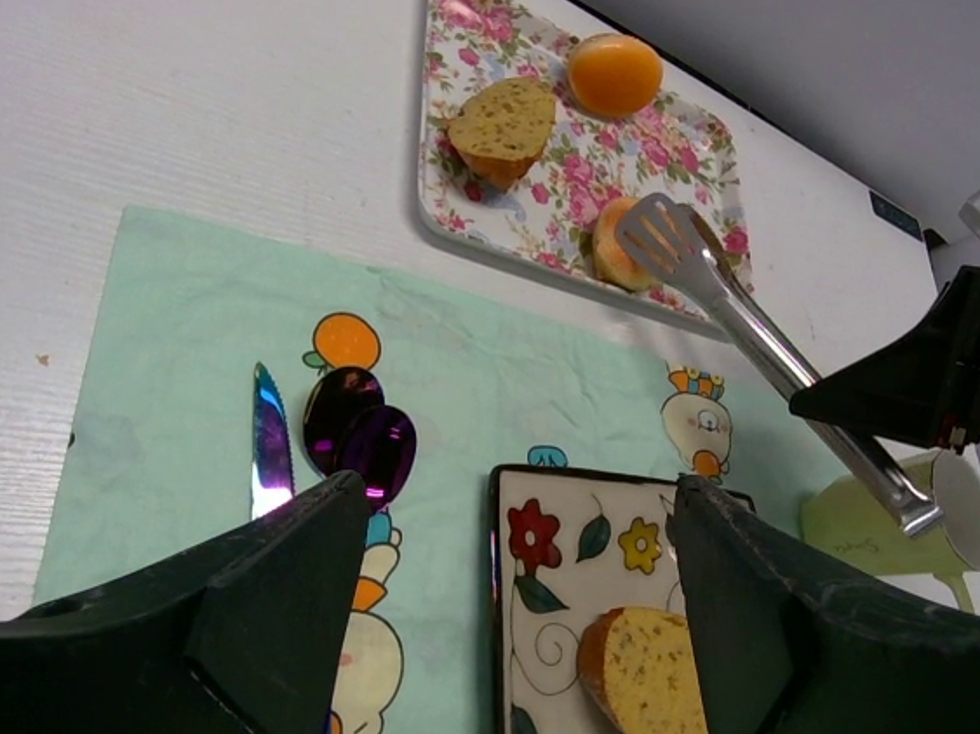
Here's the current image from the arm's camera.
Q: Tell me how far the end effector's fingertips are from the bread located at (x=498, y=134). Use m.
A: 0.325 m.
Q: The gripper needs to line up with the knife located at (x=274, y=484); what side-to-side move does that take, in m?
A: 0.119 m left.
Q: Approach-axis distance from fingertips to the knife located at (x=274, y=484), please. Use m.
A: 0.091 m.
